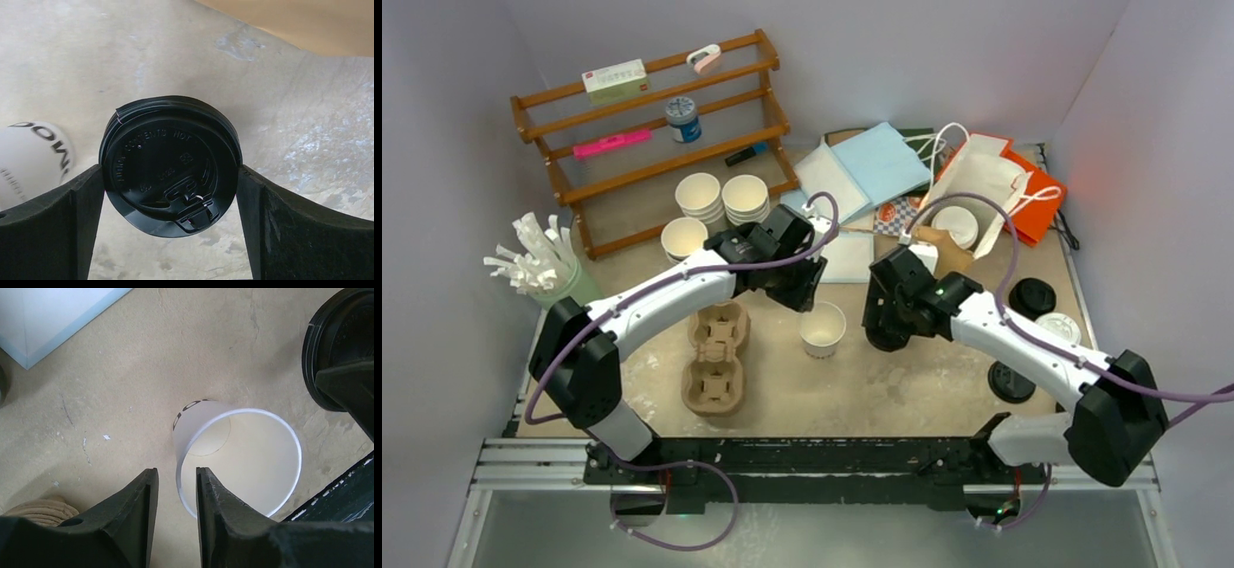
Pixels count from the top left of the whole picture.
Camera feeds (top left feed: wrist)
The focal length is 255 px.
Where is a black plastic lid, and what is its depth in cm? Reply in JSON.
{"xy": [170, 158], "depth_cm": 14.3}
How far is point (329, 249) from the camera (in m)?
0.06
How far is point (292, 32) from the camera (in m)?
0.19
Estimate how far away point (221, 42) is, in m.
0.20
